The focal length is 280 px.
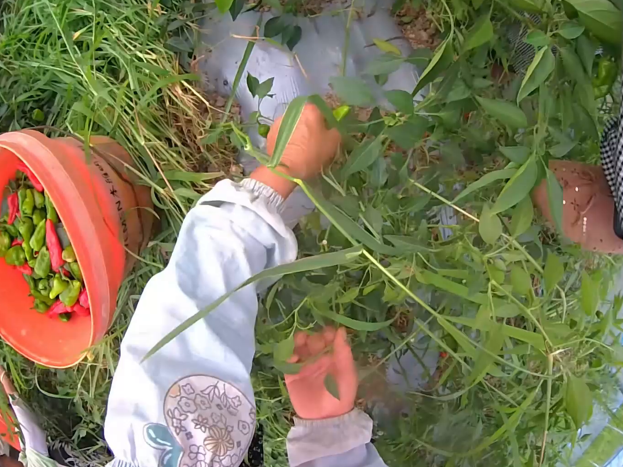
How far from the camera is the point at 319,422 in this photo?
10.10 inches

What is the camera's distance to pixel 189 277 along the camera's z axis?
20.0cm

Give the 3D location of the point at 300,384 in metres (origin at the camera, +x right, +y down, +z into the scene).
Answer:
(-0.015, 0.177, 0.296)

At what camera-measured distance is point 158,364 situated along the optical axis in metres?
0.153

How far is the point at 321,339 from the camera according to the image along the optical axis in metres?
0.293

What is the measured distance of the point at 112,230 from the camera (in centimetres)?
27.5

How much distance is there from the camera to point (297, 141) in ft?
0.944

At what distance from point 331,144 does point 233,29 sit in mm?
343

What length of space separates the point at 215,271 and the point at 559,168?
0.333m

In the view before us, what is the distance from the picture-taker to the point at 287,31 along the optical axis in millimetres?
393

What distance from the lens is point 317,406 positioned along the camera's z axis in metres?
0.267

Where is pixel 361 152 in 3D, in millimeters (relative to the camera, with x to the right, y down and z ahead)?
(42, -69, 229)

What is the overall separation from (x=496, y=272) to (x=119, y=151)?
535mm

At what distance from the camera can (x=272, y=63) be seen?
441 mm

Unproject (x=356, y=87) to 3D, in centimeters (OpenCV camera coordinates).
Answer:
(3.4, -11.4, 19.6)
